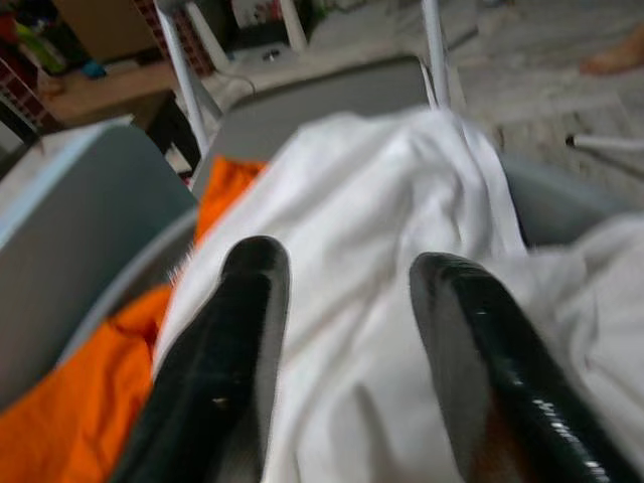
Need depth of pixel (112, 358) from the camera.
about 21.2 centimeters

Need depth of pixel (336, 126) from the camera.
about 26.0 centimeters

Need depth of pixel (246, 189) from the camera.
about 25.3 centimeters

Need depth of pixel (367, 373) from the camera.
about 14.6 centimeters

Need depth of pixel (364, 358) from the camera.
about 15.2 centimeters

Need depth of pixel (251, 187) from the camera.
about 23.7 centimeters

